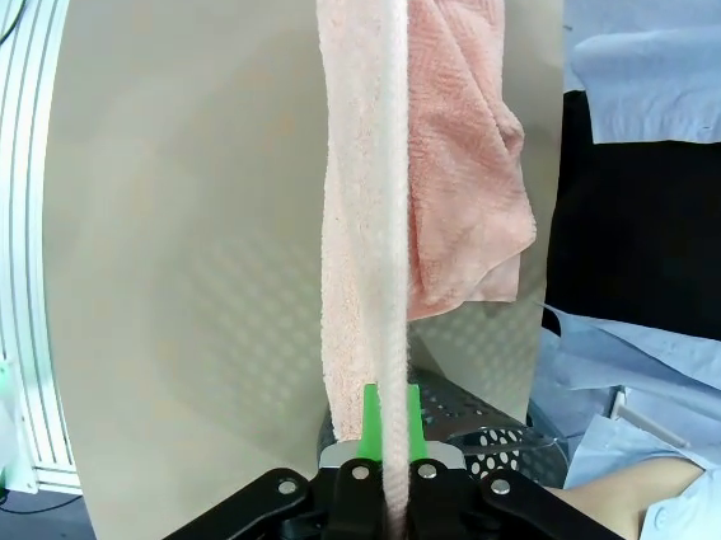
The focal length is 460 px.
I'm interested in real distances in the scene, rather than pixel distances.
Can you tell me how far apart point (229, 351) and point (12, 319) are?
0.38 metres

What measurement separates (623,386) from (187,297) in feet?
1.51

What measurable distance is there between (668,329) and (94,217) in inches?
23.17

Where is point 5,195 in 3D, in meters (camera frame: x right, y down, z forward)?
(-0.507, -0.112, 0.509)

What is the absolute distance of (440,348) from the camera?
1.726 feet

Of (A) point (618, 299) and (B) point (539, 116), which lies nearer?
(A) point (618, 299)

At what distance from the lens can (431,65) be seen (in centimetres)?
42.5

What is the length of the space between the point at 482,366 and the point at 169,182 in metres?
0.42

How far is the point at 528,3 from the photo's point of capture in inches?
18.90

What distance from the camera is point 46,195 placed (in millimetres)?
403

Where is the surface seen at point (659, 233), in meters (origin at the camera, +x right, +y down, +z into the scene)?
(0.304, -0.041, 0.398)

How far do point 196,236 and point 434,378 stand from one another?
298 millimetres

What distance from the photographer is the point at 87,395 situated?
1.454 ft

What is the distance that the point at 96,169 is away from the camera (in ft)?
1.35

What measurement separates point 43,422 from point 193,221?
45.3 centimetres

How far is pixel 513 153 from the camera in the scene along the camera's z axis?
47.2 centimetres

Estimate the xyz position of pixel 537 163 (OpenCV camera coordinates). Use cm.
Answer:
(21.2, -13.1, 51.6)

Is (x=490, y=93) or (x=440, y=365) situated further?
(x=440, y=365)

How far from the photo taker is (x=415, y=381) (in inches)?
19.17

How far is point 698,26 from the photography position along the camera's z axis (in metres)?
0.32

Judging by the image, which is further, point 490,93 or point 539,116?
point 539,116
